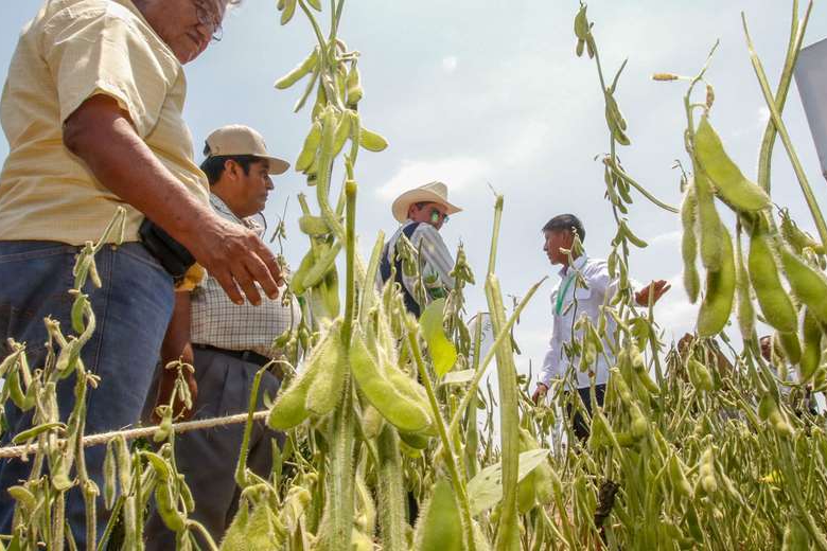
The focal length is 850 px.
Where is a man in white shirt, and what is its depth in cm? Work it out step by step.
Pixel: (581, 306)
Edge pixels: (579, 218), (581, 439)
Size in pixels = sqrt((581 - 579)^2 + (439 - 218)^2) = 221 px
Physical size ≈ 125.7 cm
Distance from the camera = focal length * physical size / size in pixels = 850 * 125.7 / 221 = 483.5 cm
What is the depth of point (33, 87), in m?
2.797
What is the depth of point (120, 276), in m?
2.648
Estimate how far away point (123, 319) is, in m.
2.612
